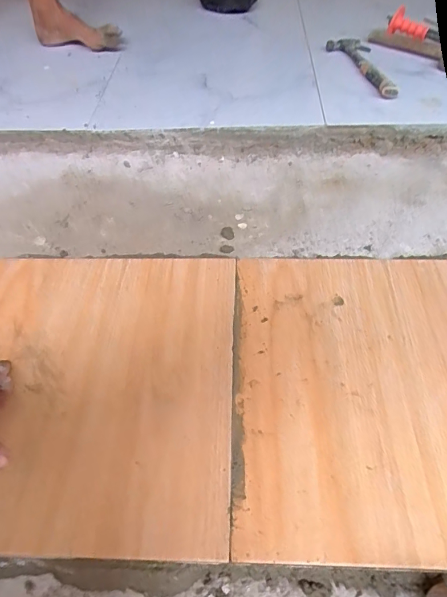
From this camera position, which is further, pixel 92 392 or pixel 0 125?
pixel 0 125

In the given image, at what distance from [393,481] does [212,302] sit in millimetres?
307

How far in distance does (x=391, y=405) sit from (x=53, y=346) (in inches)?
17.25

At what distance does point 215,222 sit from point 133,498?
18.62 inches

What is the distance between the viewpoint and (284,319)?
55.4cm

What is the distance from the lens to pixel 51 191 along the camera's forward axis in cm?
80.8

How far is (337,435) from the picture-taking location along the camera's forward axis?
45.9 cm

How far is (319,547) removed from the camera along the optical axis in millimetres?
390

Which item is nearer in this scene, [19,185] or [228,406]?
[228,406]

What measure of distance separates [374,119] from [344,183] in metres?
0.160

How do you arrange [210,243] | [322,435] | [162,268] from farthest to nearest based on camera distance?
[210,243] → [162,268] → [322,435]

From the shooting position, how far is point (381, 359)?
20.27 inches

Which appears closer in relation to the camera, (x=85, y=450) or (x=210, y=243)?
(x=85, y=450)

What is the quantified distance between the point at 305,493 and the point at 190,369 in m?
0.194

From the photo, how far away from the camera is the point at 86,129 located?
34.62 inches

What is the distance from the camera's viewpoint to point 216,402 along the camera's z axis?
1.583ft

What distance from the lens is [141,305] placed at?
0.575 meters

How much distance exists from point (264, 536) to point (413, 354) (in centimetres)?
28.8

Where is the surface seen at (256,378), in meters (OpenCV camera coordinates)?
(0.041, 0.101, 0.502)

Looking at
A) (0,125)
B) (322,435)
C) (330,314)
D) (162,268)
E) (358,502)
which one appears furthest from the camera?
(0,125)

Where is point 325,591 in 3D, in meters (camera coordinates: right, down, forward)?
(0.099, 0.284, 0.388)

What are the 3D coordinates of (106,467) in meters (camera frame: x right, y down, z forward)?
(-0.130, 0.189, 0.448)

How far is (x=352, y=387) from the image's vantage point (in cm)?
49.3
